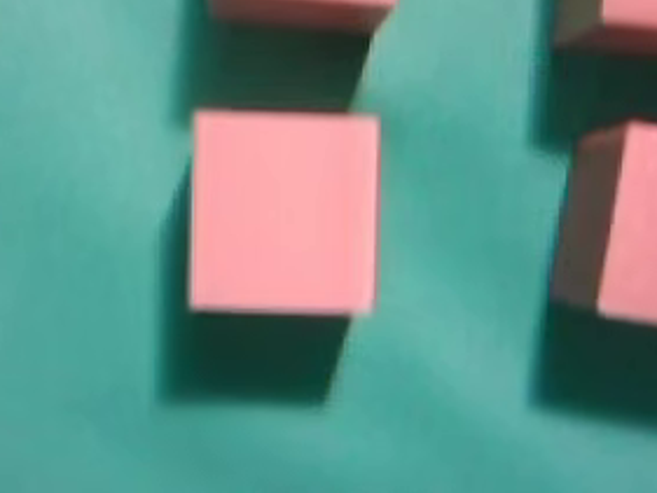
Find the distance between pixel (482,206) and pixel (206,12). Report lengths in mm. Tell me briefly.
Somewhere around 61 millimeters.
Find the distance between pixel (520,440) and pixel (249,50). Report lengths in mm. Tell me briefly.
Somewhere around 87 millimeters.
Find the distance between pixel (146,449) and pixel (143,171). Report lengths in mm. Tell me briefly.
Somewhere around 51 millimeters.
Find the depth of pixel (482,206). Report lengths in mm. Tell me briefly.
Estimated at 211 millimeters.
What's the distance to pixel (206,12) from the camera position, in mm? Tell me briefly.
Roughly 205 millimeters from the viewpoint.
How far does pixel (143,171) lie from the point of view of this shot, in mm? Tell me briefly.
Depth: 206 millimeters.
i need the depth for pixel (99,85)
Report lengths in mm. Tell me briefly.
205 millimeters or so.
